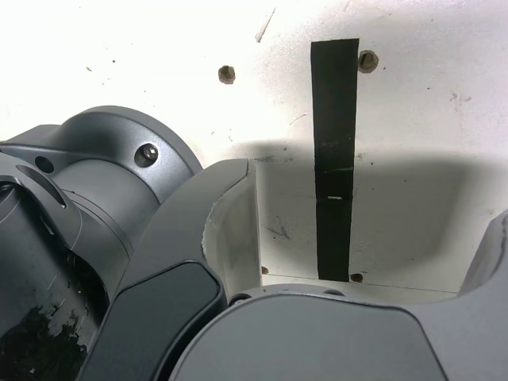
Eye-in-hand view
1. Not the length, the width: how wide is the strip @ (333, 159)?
0.8 in
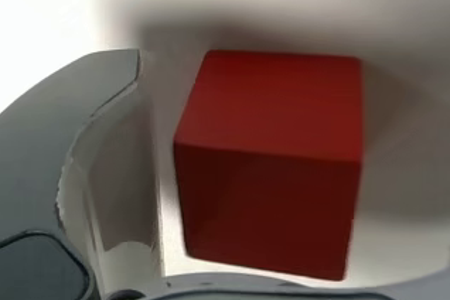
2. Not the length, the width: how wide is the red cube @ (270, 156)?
1.5 in
